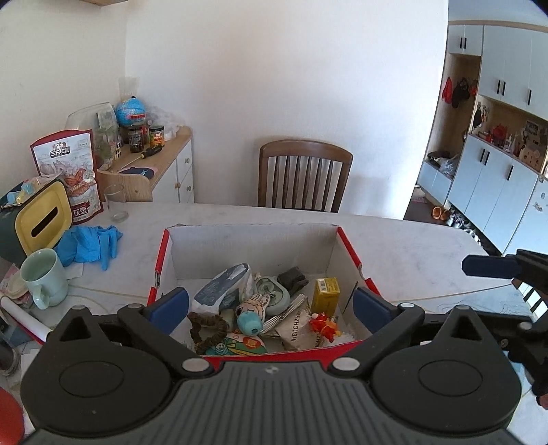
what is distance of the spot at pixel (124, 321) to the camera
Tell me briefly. Estimated at 7.7 cm.
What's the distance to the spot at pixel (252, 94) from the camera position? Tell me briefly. I'd estimate 105.9 cm.
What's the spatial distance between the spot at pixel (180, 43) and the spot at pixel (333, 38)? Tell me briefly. Roughly 69.1 cm in a straight line.
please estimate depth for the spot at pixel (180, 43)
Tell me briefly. It's about 87.9 cm away.
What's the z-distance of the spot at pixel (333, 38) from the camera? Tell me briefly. Around 91.6 cm.
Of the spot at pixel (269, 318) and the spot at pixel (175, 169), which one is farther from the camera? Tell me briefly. The farther one is the spot at pixel (175, 169).
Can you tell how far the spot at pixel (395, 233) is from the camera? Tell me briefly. It's roughly 61.3 cm from the lens.
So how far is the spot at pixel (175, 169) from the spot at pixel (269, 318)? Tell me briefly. About 72.8 cm, straight-line.
